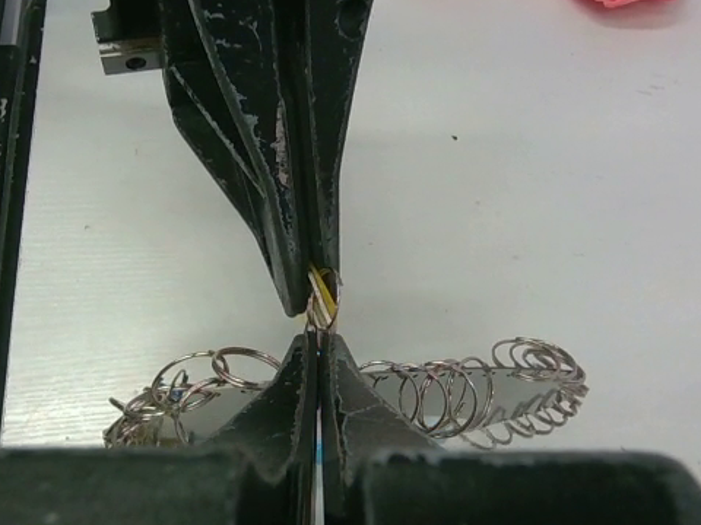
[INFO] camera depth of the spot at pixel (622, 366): 33 cm
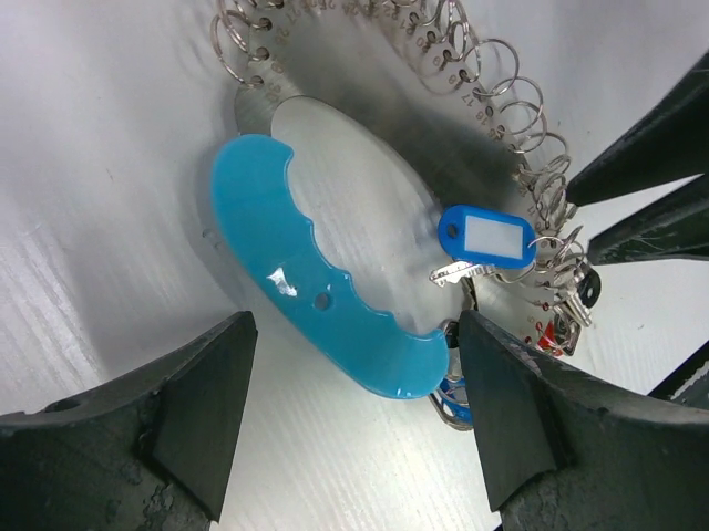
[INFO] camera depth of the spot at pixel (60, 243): 13 cm
